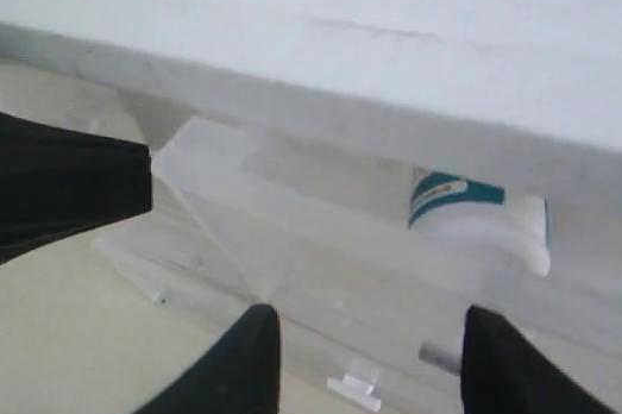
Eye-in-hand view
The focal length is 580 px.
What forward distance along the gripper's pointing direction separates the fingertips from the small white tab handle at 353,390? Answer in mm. 148 mm.
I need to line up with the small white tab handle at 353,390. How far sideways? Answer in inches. Left by 0.4 in.
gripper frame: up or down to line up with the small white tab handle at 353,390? Down.
